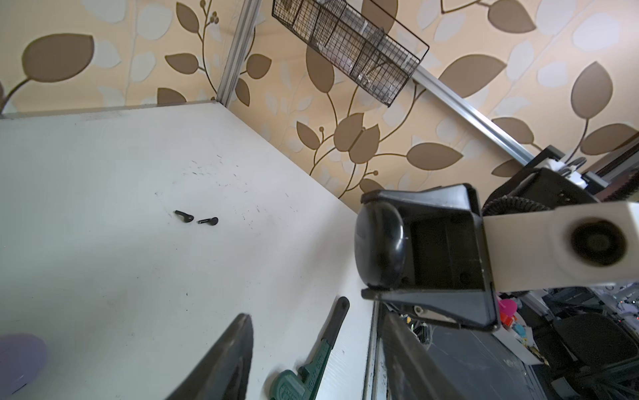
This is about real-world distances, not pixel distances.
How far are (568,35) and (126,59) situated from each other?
980mm

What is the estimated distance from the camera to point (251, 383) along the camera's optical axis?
290 millimetres

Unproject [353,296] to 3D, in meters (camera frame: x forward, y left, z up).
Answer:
(0.491, -0.076, -0.200)

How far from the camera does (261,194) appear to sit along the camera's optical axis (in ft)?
1.82

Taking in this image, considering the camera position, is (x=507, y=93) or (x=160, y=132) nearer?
(x=160, y=132)

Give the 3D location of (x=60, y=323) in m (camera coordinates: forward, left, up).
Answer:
(0.237, 0.275, -0.123)

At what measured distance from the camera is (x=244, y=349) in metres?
0.08

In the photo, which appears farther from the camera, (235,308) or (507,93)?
(507,93)

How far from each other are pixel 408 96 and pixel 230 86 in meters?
0.59

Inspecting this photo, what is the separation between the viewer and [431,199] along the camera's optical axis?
0.15m

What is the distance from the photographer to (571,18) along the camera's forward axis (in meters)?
0.49

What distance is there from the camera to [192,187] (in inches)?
17.95

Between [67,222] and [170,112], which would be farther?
[170,112]

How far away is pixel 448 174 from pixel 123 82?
2.875 feet

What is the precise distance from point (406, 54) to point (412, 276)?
59.3 cm

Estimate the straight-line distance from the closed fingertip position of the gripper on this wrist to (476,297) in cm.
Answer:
11.1

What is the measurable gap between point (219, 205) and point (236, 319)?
0.42 metres

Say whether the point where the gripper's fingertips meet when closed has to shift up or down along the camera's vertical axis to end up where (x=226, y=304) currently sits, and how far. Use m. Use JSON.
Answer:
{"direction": "down", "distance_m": 0.098}

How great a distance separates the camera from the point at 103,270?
11.24 inches

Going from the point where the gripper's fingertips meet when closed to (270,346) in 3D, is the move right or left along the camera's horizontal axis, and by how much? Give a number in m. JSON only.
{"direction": "left", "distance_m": 0.072}

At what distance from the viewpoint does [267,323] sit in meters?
0.35

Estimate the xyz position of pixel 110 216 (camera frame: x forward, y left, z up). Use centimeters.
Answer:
(33.5, 31.4, -2.4)

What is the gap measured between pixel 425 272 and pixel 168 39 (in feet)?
2.29

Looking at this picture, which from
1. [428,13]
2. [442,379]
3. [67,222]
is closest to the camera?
[442,379]

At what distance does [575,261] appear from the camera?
0.12m

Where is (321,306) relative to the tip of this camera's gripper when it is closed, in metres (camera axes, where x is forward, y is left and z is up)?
(0.337, -0.007, -0.142)

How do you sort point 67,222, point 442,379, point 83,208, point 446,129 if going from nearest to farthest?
point 442,379
point 67,222
point 83,208
point 446,129
